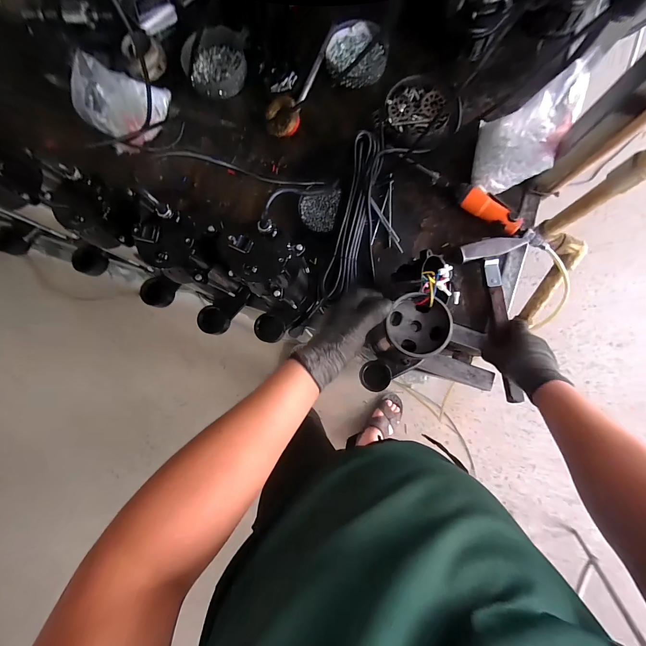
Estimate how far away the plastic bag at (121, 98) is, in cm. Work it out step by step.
Endpoints: (70, 76), (165, 119)
Real span ≈ 20.7 cm
Span in pixels = √((165 − 70)² + (119 − 76)²) = 104 px
Focal length ≈ 320 px
Distance from the camera = focal length × real span / span in pixels = 320 × 20.7 / 104 = 63.7 cm
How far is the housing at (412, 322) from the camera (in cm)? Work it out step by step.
Endpoints: (381, 326), (453, 326)
Real span ≈ 10.2 cm
Span in pixels = 453 − 381 = 72 px
Distance from the camera = focal length × real span / span in pixels = 320 × 10.2 / 72 = 45.3 cm
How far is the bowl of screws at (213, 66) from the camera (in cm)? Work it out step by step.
Endpoints: (213, 26), (213, 99)
Real span ≈ 16.1 cm
Span in pixels = 99 − 26 = 73 px
Distance from the camera = focal length × real span / span in pixels = 320 × 16.1 / 73 = 70.6 cm
